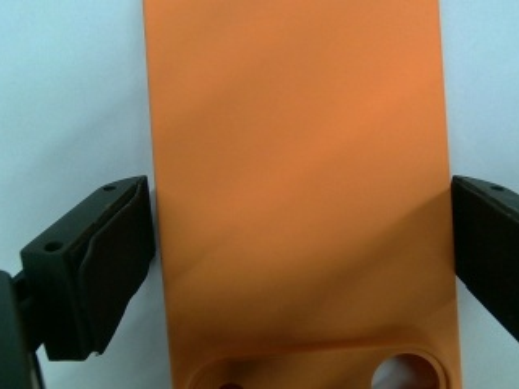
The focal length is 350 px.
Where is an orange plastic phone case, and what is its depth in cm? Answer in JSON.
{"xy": [295, 85], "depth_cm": 8.1}
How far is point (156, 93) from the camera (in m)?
0.082
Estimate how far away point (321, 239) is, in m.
0.084
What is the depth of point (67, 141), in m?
0.100
